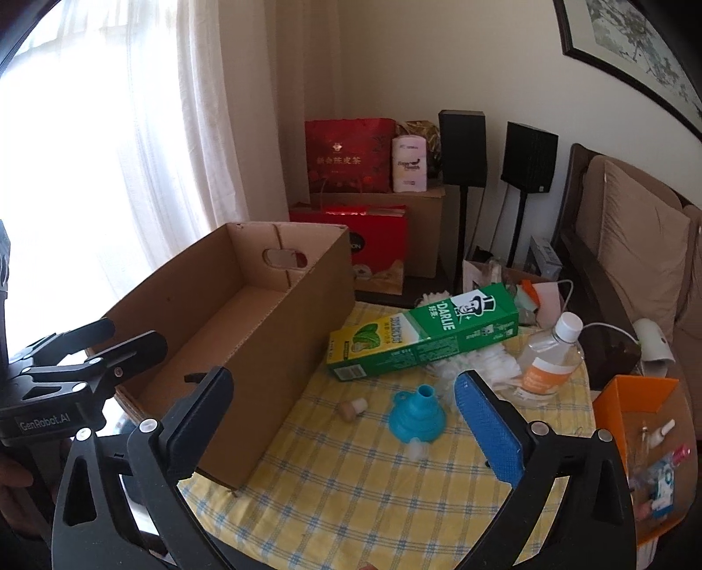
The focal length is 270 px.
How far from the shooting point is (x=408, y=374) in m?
0.338

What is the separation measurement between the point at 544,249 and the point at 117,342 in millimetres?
1217

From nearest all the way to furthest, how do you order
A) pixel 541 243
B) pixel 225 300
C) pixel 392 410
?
pixel 392 410 < pixel 225 300 < pixel 541 243

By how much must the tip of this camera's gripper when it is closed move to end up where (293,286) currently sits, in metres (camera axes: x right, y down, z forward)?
(-0.051, -0.041, 0.134)

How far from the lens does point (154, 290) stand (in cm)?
34.6

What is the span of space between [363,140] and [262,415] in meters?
0.646

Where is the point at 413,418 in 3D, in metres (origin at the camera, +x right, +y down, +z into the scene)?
(0.072, 0.130, 0.248)

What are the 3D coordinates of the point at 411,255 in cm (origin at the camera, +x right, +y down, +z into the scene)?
(20.0, -10.6, 77.5)

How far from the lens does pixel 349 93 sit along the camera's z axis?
0.824m

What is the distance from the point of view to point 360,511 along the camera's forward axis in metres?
0.199

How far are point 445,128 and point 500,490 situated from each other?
79.1cm

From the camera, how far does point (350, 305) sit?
1.430 feet

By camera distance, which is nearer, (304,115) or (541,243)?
(304,115)

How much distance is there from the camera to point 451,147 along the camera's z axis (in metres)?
0.642

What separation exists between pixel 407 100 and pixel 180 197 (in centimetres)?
84.0

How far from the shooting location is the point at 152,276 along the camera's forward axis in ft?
1.118

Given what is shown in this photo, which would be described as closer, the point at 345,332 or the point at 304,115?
the point at 345,332

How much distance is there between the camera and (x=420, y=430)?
24.9cm

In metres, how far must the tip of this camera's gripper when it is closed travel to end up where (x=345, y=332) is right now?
0.219

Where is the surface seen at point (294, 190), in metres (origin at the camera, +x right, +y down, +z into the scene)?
(-0.140, -0.287, 0.728)

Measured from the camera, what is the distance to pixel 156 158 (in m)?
0.354

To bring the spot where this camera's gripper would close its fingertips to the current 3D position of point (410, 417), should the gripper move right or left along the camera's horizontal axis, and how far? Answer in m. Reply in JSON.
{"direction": "right", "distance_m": 0.068}

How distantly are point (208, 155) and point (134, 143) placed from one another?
15.0 centimetres

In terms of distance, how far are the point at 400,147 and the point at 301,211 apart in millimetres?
324

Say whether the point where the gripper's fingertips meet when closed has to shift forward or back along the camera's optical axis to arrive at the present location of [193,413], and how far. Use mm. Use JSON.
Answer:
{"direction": "back", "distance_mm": 58}

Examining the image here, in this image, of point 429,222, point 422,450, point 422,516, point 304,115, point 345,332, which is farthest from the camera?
point 429,222

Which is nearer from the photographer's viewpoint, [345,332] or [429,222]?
[345,332]
